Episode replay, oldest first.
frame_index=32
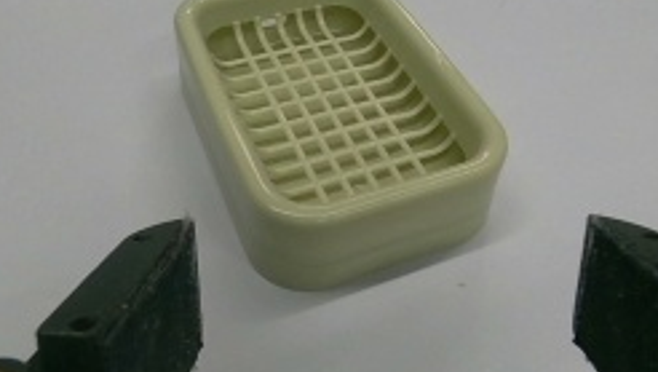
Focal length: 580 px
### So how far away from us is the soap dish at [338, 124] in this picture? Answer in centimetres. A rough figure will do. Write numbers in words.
twenty centimetres

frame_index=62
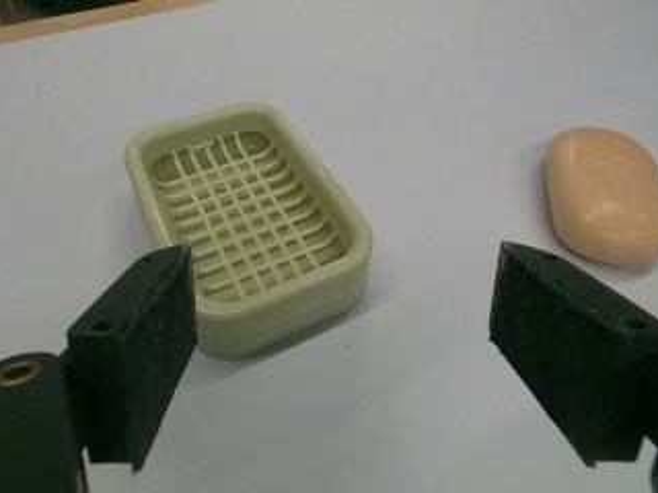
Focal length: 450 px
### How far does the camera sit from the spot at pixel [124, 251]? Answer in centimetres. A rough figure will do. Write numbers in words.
twenty-one centimetres

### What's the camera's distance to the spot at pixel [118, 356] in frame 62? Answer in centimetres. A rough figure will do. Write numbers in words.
six centimetres

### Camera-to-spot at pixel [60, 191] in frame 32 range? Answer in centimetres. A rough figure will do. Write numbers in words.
twenty centimetres

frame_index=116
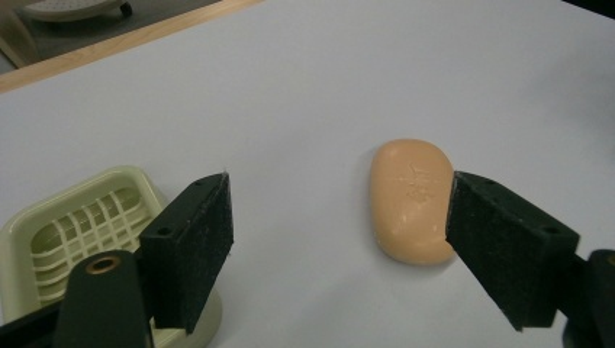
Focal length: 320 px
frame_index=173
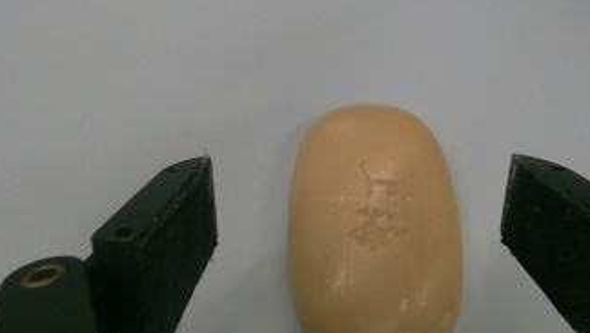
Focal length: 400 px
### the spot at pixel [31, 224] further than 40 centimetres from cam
nope

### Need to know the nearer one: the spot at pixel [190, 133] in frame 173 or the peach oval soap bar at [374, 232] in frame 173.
the peach oval soap bar at [374, 232] in frame 173

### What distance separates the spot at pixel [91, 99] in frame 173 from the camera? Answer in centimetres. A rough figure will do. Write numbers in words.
nineteen centimetres

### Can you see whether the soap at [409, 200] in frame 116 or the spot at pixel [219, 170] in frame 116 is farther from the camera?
the spot at pixel [219, 170] in frame 116

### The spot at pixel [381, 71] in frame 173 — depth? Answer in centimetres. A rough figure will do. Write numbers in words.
eighteen centimetres

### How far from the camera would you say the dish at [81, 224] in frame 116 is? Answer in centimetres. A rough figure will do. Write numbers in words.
twenty centimetres

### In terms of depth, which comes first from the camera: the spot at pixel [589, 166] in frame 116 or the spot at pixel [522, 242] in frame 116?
the spot at pixel [522, 242] in frame 116

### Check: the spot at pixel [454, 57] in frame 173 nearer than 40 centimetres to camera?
yep

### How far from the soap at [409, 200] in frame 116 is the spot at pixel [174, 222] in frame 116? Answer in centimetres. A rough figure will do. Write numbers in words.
fifteen centimetres

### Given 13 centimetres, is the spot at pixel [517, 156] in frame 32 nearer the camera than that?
nope

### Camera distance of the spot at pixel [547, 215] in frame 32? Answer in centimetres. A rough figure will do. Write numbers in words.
twenty centimetres

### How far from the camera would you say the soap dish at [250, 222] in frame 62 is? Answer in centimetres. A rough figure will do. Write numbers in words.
twenty-one centimetres

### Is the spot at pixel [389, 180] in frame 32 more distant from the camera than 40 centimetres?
nope

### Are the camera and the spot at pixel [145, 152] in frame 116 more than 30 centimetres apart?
nope

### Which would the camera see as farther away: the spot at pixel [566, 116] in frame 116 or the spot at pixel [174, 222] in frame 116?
the spot at pixel [566, 116] in frame 116

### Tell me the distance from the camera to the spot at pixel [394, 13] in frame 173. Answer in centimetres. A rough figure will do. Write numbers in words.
twenty centimetres

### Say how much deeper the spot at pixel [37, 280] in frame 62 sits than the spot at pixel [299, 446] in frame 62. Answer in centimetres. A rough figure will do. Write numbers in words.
three centimetres

